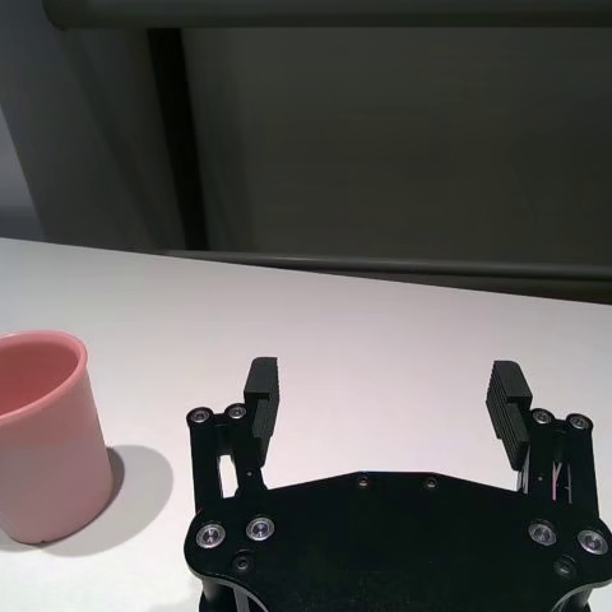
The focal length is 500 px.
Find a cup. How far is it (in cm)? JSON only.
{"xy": [21, 432], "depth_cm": 20.1}
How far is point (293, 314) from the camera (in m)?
0.422
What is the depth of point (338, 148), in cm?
88.1
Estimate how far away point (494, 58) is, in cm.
78.1
